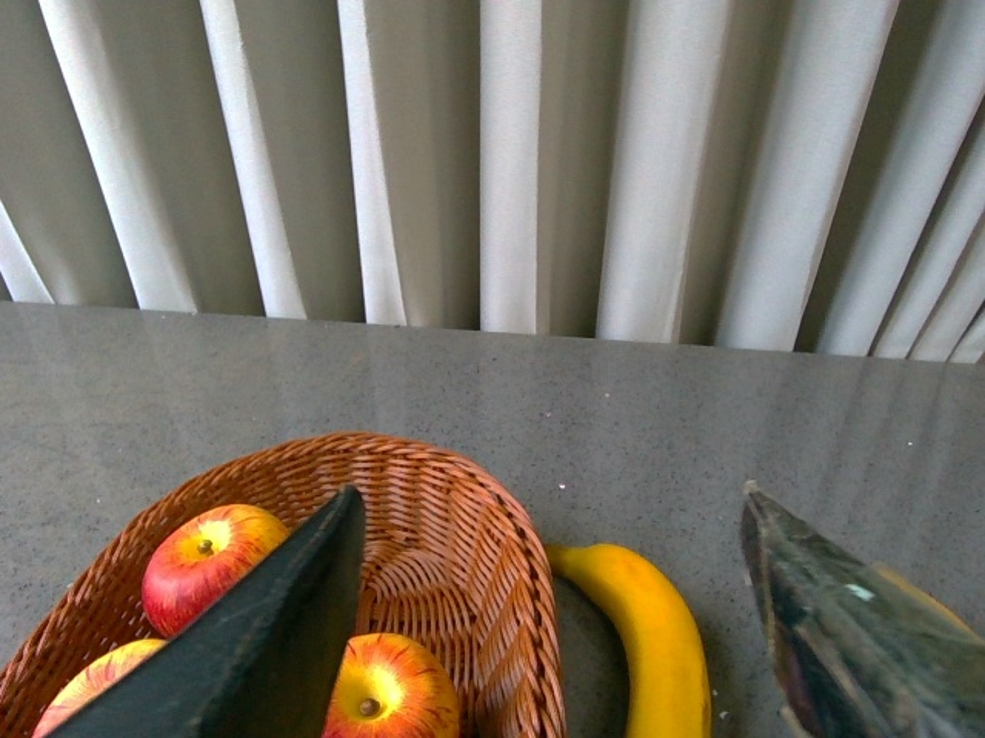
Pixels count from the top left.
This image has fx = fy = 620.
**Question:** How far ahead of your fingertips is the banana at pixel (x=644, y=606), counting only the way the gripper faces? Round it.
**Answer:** about 15 cm

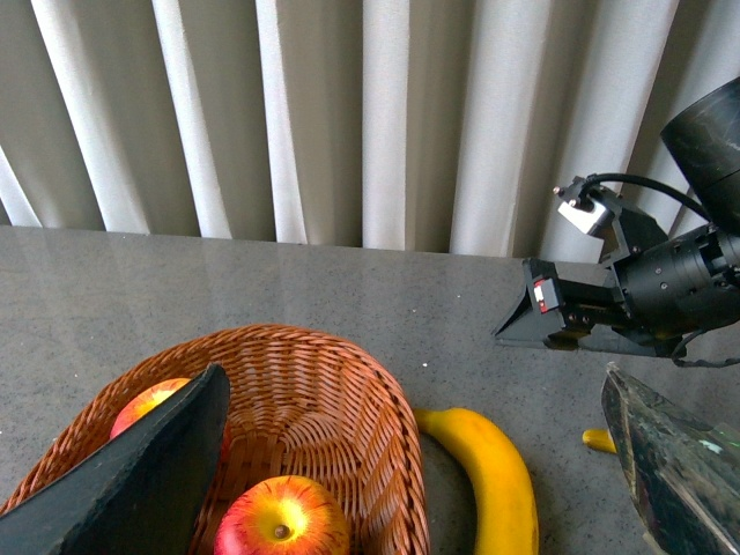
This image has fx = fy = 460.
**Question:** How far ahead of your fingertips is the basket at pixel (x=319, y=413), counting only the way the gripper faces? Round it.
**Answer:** about 21 cm

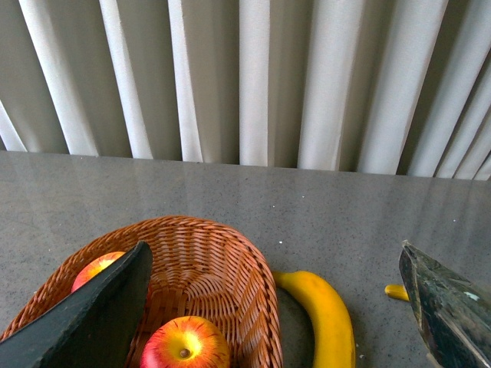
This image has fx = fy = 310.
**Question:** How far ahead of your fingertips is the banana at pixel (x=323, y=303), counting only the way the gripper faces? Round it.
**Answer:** about 15 cm

